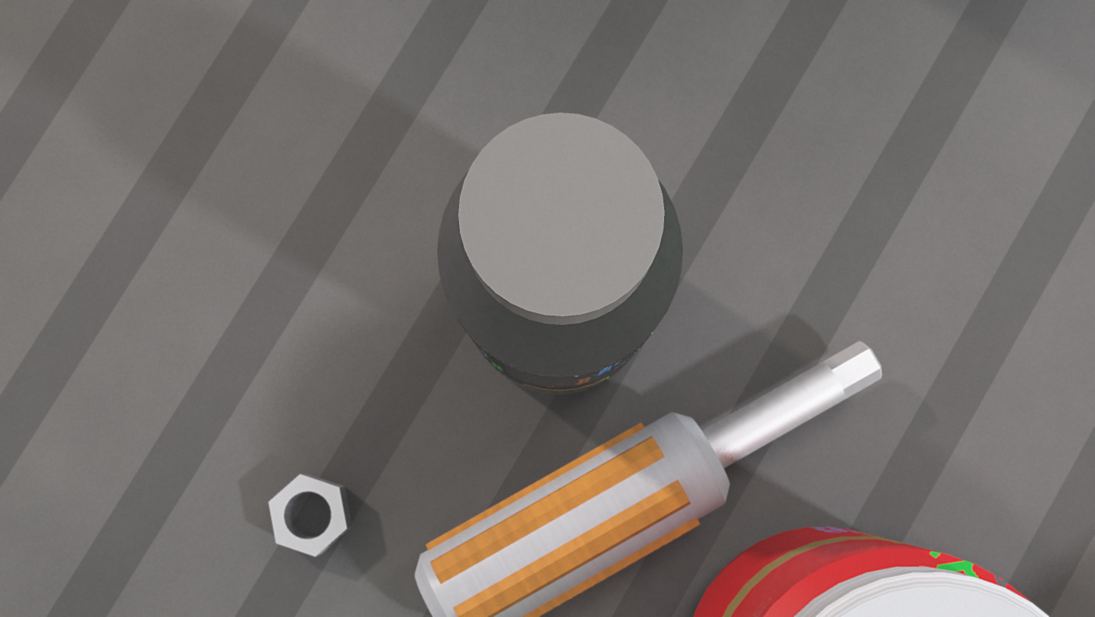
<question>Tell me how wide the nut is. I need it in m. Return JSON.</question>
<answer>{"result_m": 0.017}</answer>
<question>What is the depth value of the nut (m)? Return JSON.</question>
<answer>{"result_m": 0.300}</answer>
